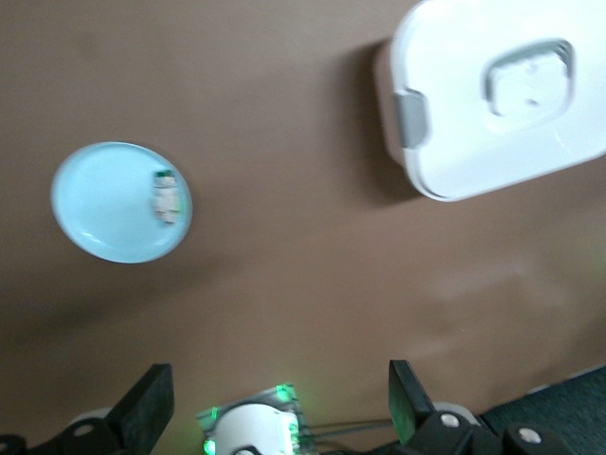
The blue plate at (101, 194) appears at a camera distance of twenty-one inches.
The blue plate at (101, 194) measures eight inches across.
